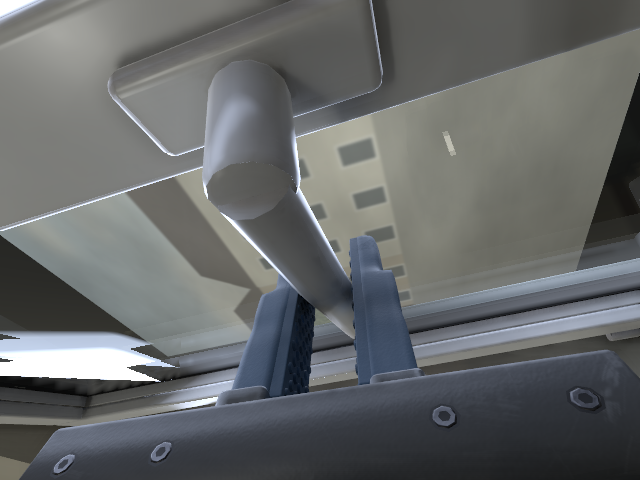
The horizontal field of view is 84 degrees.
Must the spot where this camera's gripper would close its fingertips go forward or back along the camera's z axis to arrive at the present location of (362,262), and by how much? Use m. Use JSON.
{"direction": "back", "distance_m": 0.026}

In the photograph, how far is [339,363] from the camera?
1.676 ft

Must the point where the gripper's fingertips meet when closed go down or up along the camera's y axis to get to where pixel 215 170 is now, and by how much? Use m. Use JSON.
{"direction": "up", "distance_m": 0.023}

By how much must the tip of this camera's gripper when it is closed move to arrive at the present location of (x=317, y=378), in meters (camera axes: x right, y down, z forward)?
(-0.009, 0.192, 0.360)

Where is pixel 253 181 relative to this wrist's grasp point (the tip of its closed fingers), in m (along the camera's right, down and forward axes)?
(-0.019, -0.022, -0.083)

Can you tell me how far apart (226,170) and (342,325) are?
0.317ft

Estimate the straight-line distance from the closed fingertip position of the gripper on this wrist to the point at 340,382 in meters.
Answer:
0.501

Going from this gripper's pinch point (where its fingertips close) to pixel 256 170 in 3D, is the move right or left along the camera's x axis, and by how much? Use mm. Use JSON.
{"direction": "left", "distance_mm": 18}

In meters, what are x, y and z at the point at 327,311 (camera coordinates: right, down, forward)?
(0.003, 0.026, 0.126)

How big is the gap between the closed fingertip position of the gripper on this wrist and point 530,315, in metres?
0.427

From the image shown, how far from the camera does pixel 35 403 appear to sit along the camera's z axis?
52.7 centimetres

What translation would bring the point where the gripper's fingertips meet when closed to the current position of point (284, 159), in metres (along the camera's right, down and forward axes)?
(-0.013, -0.026, -0.083)

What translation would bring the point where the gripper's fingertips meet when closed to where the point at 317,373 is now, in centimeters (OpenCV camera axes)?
(-0.9, 18.4, 35.9)

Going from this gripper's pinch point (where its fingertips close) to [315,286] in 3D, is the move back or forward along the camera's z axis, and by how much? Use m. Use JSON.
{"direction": "back", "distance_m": 0.050}

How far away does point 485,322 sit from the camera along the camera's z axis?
481mm

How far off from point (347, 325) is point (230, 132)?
99mm

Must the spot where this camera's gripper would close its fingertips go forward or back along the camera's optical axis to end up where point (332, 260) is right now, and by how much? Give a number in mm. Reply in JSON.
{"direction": "back", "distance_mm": 50}

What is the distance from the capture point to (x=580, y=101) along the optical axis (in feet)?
6.674

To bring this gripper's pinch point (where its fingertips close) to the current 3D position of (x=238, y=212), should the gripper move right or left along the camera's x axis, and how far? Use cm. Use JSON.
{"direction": "left", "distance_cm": 2.3}
